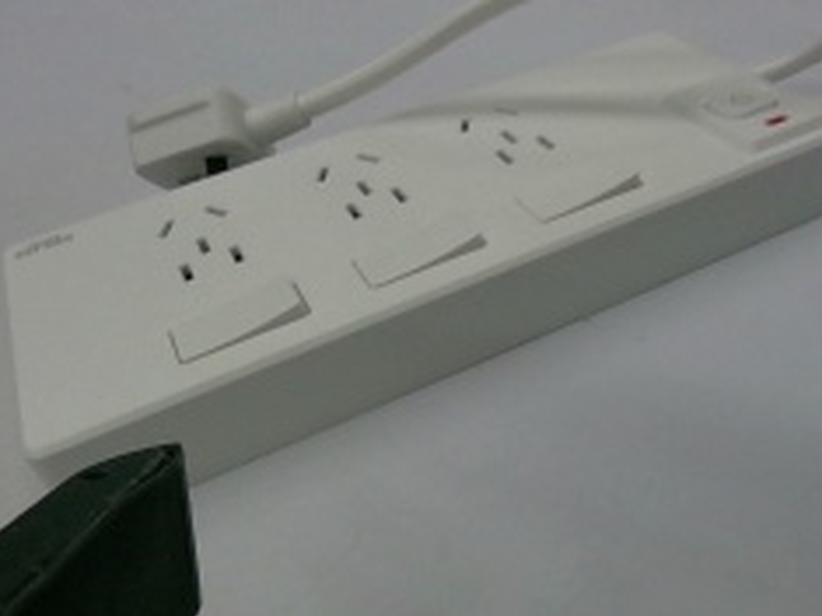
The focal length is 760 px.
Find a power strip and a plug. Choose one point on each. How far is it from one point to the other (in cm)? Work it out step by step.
Power strip: pixel (236, 309), depth ~ 16.8 cm
Plug: pixel (201, 131), depth ~ 21.6 cm
Offset in the image plane ~ 6.3 cm
Depth offset = 21.6 - 16.8 = 4.8 cm
Distance = sqrt(offset in the image plane**2 + depth offset**2) = sqrt(6.3**2 + 4.8**2) = 7.9 cm
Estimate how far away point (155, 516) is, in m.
0.08
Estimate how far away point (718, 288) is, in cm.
19.6
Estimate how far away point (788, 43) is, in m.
0.29
